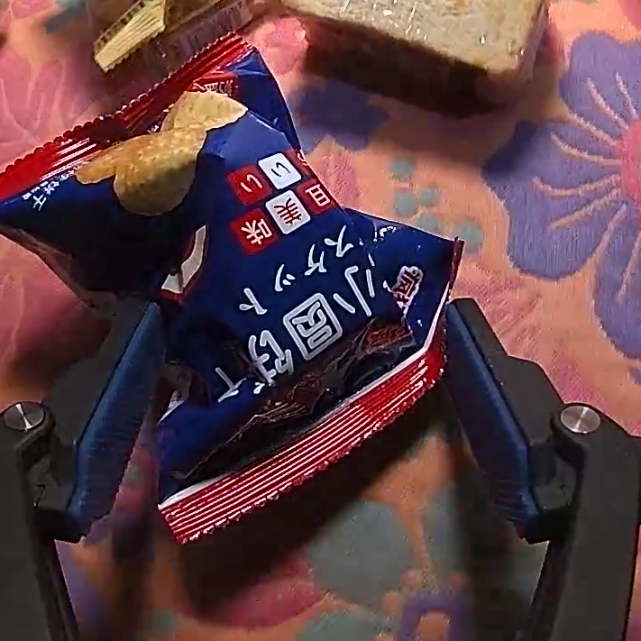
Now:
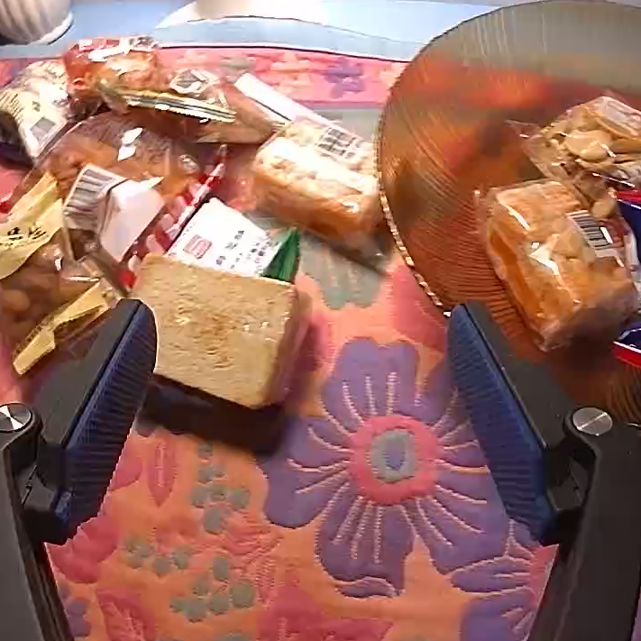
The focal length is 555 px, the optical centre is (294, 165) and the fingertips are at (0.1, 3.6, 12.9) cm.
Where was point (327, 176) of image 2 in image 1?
out of view
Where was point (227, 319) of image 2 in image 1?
out of view
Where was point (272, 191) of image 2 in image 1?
out of view
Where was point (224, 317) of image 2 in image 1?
out of view
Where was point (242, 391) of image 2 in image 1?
[488, 50]
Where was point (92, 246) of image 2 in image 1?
out of view
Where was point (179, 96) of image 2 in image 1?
out of view
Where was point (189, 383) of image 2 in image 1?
[403, 36]
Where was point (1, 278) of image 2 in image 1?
out of view
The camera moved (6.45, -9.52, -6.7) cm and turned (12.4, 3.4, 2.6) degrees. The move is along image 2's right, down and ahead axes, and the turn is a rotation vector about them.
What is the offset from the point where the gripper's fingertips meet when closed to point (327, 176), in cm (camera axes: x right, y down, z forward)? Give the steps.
Match in image 1: out of view, so can't triangulate
Depth by eye ~ 28.9 cm
Right of the camera = (x - centre x) * depth / focal length = (327 - 294) * 28.9 / 555 = 1.7 cm
Down from the camera = (y - centre y) * depth / focal length = (176 - 165) * 28.9 / 555 = 0.6 cm
From the fingertips = (right, down, depth) - fingertips = (1.7, 0.6, 28.9) - (0.1, 3.6, 12.9) = (1.6, -3.0, 16.0) cm
Between the fingers? no
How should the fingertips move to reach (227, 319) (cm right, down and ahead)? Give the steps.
Match in image 1: out of view, so can't triangulate
Depth by eye ~ 22.8 cm
Right of the camera ~ -2.8 cm
Down from the camera ~ 6.5 cm
From the fingertips = (right, down, depth) - fingertips = (-2.8, 6.5, 22.8) - (0.1, 3.6, 12.9) = (-2.9, 2.9, 9.9) cm
Between the fingers? no
